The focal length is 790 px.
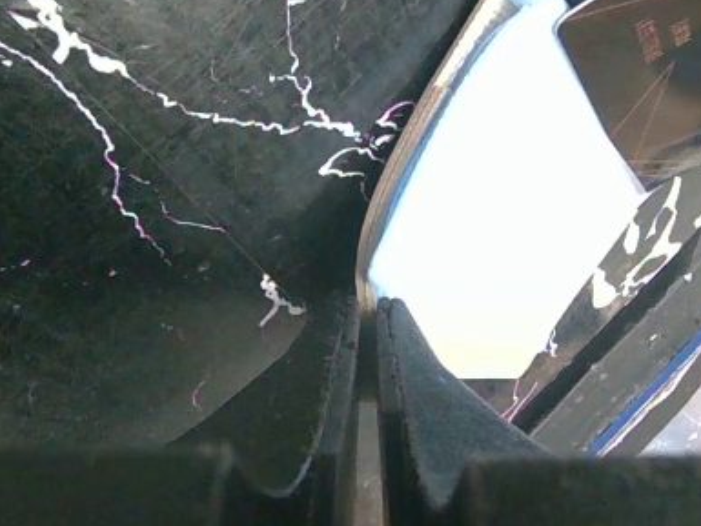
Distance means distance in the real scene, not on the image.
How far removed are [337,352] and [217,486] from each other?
7.6 centimetres

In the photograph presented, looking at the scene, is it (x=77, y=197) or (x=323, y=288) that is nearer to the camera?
(x=77, y=197)

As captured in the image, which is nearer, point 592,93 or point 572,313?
point 592,93

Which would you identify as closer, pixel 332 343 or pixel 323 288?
pixel 332 343

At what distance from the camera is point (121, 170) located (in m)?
0.11

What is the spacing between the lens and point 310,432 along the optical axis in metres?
0.08

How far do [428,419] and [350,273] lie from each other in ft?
0.23

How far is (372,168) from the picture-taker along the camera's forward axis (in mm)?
140

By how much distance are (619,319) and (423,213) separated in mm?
143

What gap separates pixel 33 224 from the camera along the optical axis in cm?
10.5

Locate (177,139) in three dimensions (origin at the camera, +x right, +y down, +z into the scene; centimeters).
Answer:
(-2.4, -1.7, 11.1)

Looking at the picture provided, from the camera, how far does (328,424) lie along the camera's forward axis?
88mm

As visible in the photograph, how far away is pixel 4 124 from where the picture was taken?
0.310 feet

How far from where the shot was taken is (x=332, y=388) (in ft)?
0.32

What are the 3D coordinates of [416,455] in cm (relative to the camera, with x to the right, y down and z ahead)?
(0.6, 1.8, 7.6)

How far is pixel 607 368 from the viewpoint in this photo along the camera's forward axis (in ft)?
0.96

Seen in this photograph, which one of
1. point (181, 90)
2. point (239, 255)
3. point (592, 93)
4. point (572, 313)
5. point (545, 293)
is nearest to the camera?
point (181, 90)

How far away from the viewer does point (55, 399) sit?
4.98 inches

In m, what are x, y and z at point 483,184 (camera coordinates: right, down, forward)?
(0.026, -0.015, 0.154)

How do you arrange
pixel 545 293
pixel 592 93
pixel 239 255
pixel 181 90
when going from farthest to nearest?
pixel 545 293 > pixel 592 93 > pixel 239 255 > pixel 181 90

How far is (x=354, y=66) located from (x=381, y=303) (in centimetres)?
4.1

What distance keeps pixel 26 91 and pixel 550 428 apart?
0.24m

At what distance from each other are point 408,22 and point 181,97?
0.04m
